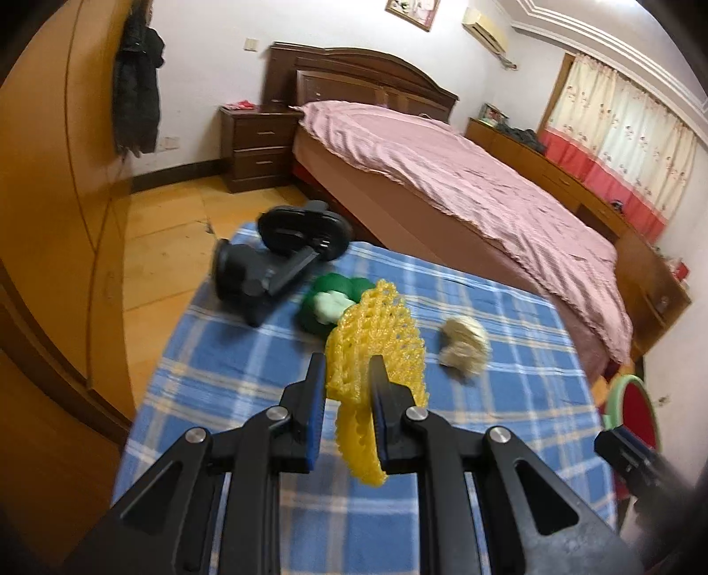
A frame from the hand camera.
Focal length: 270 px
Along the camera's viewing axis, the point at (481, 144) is 271.7 centimeters out.
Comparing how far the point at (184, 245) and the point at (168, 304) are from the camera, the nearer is the point at (168, 304).
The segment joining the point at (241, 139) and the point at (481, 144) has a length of 282.5 centimeters.
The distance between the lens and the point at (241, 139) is 127.3 centimeters.
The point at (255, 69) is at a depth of 123.2 centimeters.
